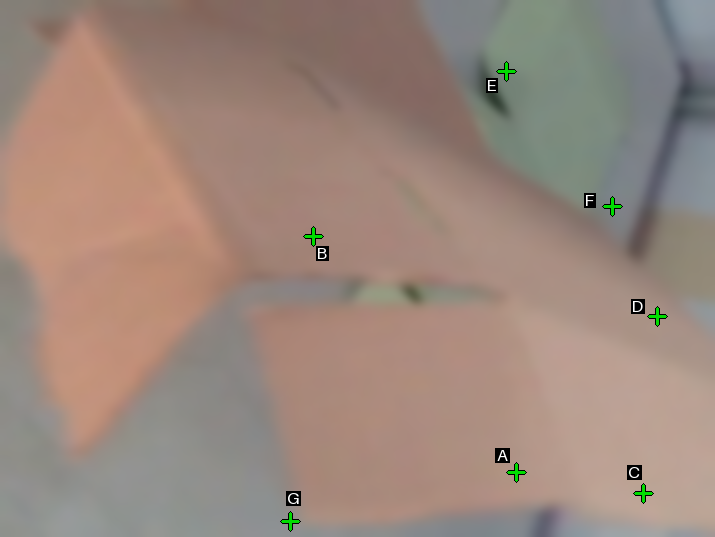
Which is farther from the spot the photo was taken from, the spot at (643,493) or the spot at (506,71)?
the spot at (506,71)
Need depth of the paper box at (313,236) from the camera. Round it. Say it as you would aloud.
fifteen centimetres
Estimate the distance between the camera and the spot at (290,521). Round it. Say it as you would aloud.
forty-eight centimetres
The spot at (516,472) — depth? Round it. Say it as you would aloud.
fourteen centimetres
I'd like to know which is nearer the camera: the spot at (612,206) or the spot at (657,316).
the spot at (657,316)
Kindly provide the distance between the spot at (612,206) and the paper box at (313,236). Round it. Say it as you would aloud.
sixty-six centimetres
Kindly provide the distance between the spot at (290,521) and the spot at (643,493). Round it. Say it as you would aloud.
thirty-five centimetres
